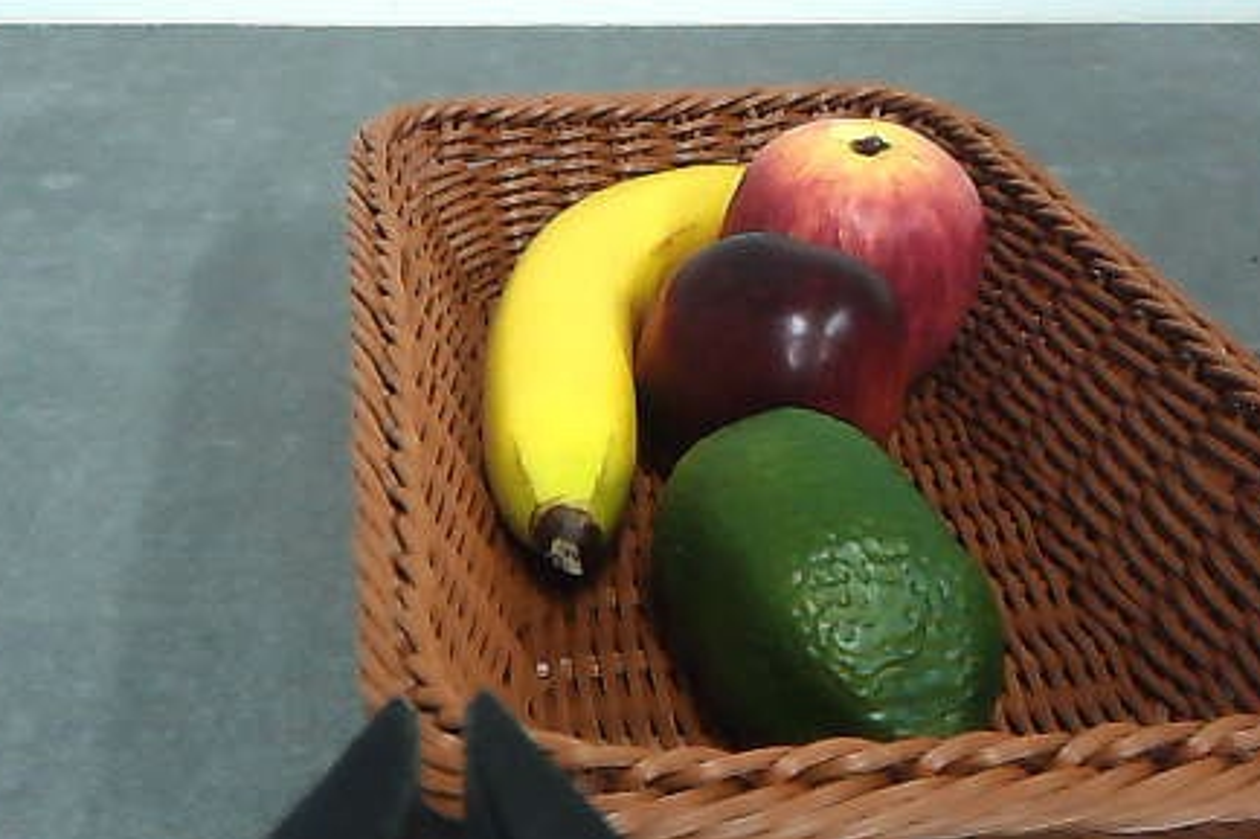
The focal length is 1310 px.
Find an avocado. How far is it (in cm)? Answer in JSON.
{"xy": [828, 576], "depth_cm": 23.3}
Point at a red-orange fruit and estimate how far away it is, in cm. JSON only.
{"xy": [863, 201], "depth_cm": 33.4}
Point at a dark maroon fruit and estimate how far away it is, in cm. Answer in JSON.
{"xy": [770, 329], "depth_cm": 29.7}
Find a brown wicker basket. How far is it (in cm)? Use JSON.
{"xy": [1119, 770], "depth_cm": 19.2}
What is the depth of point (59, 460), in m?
0.365
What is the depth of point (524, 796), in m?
0.100
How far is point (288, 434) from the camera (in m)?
0.376
